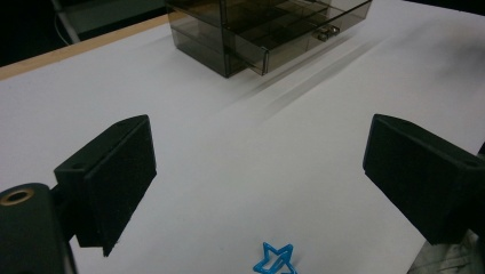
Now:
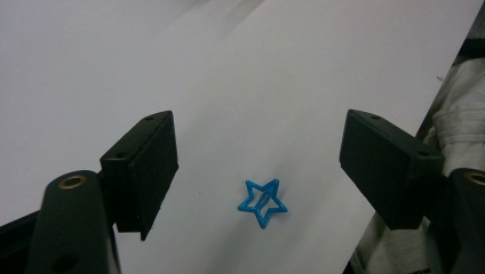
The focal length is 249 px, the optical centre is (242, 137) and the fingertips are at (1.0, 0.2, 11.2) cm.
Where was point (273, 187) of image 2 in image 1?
[288, 253]
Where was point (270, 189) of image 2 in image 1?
[284, 254]
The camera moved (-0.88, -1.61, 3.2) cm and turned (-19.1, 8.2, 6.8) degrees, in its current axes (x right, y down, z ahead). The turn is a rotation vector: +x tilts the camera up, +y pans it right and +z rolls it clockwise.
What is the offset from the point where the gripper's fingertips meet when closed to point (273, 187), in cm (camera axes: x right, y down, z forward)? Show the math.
Match in image 1: (288, 253)
Lens distortion: small
Corrected for the turn = (288, 253) rotated by (19.1, -8.2, -6.8) degrees = (257, 158)
Parallax in y = 158 − 187 = -29 px
Pixels from centre = 158 − 137 = 21 px
Depth = (focal length × move down − pixels from centre × move ahead) ÷ parallax = (249 × (-1.61) − 21 × 3.2) ÷ (-29) = (-400.89 − 67.2) ÷ (-29) = -468.09 ÷ (-29) = 16.1 cm
Right of the camera = (x − centre x) × depth ÷ focal length = (273 − 242) × 16.1 ÷ 249 = 2.0 cm
Down from the camera = (y − centre y) × depth ÷ focal length = (187 − 137) × 16.1 ÷ 249 = 3.2 cm
From the fingertips = (right, down, depth) − fingertips = (2.0, 3.2, 16.1) − (1.0, 0.2, 11.2) = (1.0, 3.0, 4.9) cm
Between the fingers? no
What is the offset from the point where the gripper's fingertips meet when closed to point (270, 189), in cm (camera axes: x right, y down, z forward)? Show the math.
Match in image 1: (284, 254)
Lens distortion: small
Corrected for the turn = (284, 254) rotated by (19.1, -8.2, -6.8) degrees = (253, 159)
Parallax in y = 159 − 189 = -30 px
Pixels from centre = 159 − 137 = 22 px
Depth = (focal length × move down − pixels from centre × move ahead) ÷ parallax = (249 × (-1.61) − 22 × 3.2) ÷ (-30) = (-400.89 − 70.4) ÷ (-30) = -471.29 ÷ (-30) = 15.7 cm
Right of the camera = (x − centre x) × depth ÷ focal length = (270 − 242) × 15.7 ÷ 249 = 1.8 cm
Down from the camera = (y − centre y) × depth ÷ focal length = (189 − 137) × 15.7 ÷ 249 = 3.3 cm
From the fingertips = (right, down, depth) − fingertips = (1.8, 3.3, 15.7) − (1.0, 0.2, 11.2) = (0.8, 3.1, 4.5) cm
Between the fingers? no
